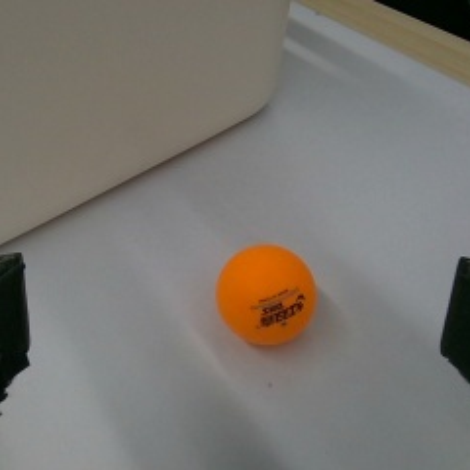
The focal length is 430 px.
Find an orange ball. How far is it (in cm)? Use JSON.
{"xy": [269, 298], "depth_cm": 15.5}
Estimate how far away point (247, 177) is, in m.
0.243
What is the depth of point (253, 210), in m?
0.228
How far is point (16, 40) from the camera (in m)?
0.149
